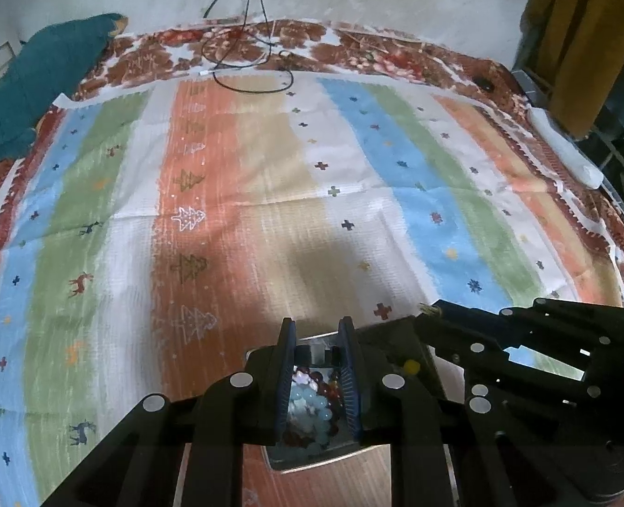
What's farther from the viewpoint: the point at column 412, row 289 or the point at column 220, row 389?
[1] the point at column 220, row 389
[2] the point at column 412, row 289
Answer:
2
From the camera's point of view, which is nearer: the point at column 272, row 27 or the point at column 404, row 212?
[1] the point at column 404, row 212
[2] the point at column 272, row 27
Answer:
1
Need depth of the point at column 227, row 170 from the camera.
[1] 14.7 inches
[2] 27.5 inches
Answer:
1
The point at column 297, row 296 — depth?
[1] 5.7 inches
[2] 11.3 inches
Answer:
2
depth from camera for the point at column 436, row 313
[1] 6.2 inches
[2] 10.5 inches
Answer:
1
